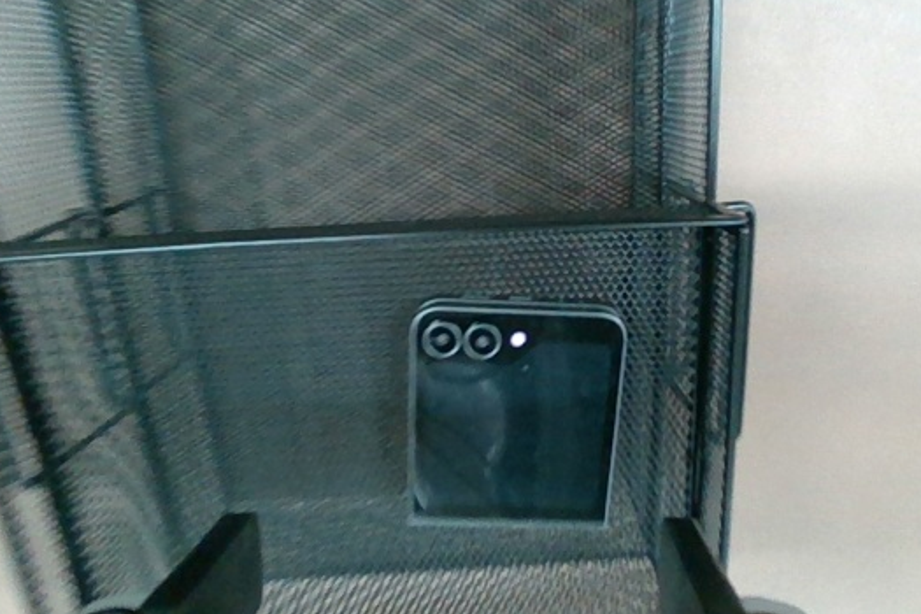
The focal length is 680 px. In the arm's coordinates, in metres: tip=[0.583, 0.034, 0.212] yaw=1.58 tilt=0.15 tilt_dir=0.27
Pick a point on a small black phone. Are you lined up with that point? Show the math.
Small black phone: pixel (513, 379)
Spot straight below the gripper: (469, 408)
Offset right in the image ≈ 0.015 m
Offset up in the image ≈ 0.011 m
Image right, in the arm's axes = (cos(yaw), sin(yaw)) = (cos(1.58), sin(1.58)) = (-0.009, 1.000)
Image up, in the arm's axes = (-sin(yaw), cos(yaw)) = (-1.000, -0.009)
Move = offset right × image right + offset up × image up = 0.015 × (-0.009, 1.000) + 0.011 × (-1.000, -0.009) = (-0.011, 0.015) m
Target = tip + move = (0.583, 0.034) + (-0.011, 0.015) = (0.572, 0.049) m
Length of the move = √((-0.011)² + 0.015²) = 0.019 m
Lined up (within 0.02 m)? 0.019 < 0.02, so yes
